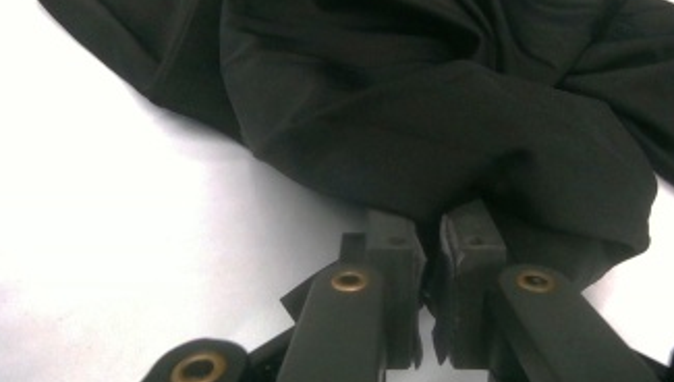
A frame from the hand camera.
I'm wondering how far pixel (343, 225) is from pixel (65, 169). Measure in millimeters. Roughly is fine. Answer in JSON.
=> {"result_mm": 110}
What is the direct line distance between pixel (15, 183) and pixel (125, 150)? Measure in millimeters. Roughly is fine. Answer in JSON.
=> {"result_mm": 39}
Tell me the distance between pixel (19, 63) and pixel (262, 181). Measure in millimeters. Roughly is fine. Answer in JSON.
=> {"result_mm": 123}
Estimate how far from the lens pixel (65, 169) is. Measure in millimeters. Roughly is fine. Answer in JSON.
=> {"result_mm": 181}
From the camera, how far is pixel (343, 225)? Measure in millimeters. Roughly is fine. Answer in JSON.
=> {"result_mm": 178}
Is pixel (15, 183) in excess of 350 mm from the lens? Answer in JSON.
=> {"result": false}
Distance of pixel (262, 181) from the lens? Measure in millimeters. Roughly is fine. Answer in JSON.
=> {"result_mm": 186}
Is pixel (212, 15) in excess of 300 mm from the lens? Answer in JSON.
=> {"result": false}
